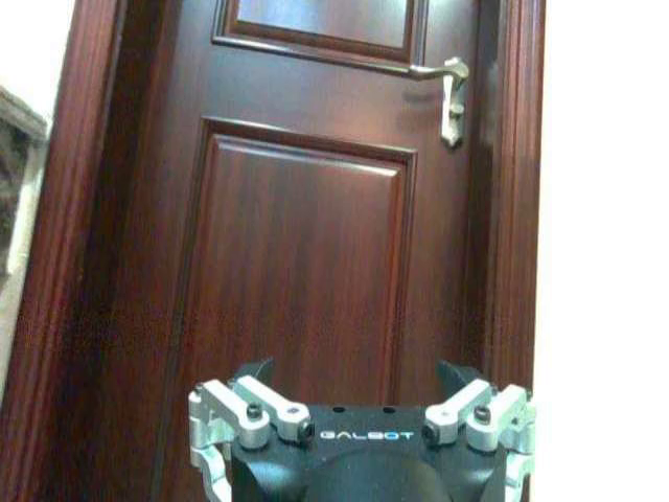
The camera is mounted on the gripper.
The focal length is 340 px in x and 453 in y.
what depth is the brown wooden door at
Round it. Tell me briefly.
Roughly 68cm from the viewpoint.
